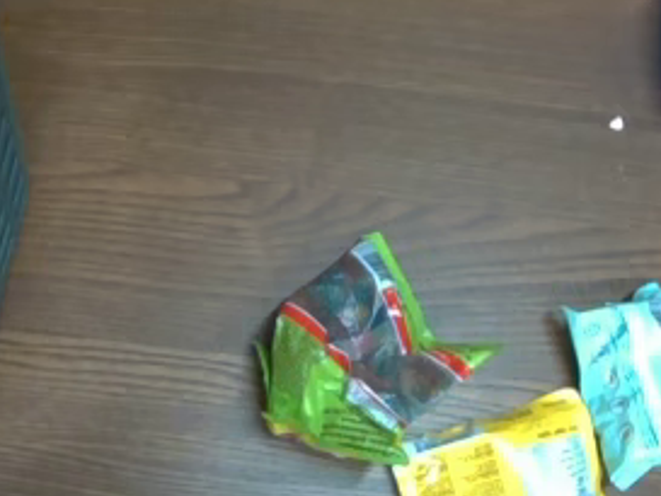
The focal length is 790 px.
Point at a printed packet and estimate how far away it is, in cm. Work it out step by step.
Pixel: (359, 368)
Edges: (290, 297), (413, 420)
Size in pixels = √((413 - 290)² + (420 - 297)²) = 174 px
Physical size ≈ 10.7 cm
Distance = focal length × physical size / size in pixels = 790 × 10.7 / 174 = 48.6 cm
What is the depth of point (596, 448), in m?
0.509
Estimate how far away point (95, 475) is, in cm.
48.8
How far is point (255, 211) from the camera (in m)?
0.547
